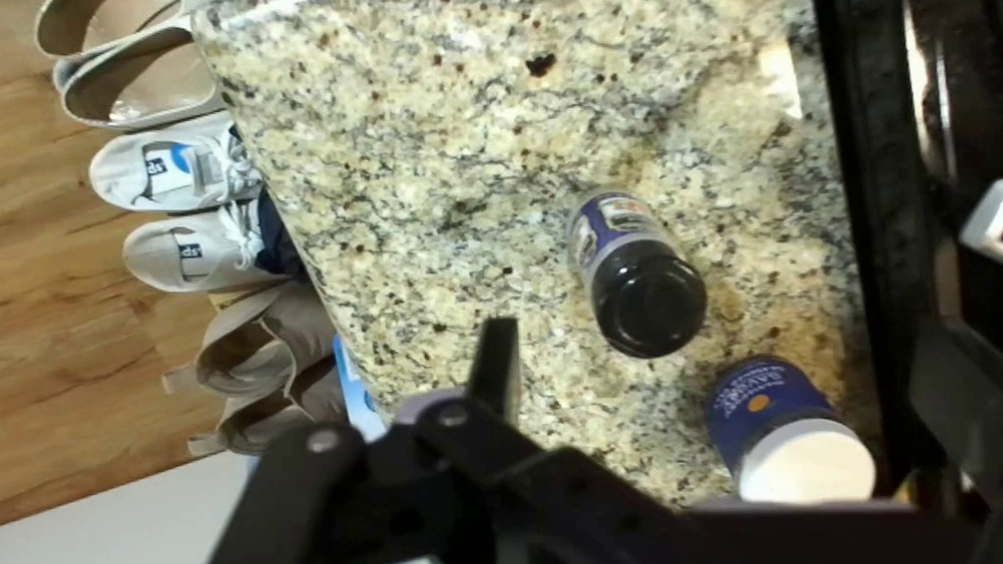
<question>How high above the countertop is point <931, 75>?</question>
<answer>5.5 centimeters.</answer>
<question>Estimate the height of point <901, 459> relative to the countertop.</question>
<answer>2.0 centimeters.</answer>
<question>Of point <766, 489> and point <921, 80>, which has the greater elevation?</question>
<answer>Point <766, 489>.</answer>
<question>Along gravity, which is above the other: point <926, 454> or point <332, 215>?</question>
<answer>Point <926, 454>.</answer>
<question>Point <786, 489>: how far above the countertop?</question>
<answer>8.1 centimeters.</answer>
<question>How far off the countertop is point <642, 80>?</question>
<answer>0.0 centimeters.</answer>
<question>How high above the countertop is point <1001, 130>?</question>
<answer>5.2 centimeters.</answer>
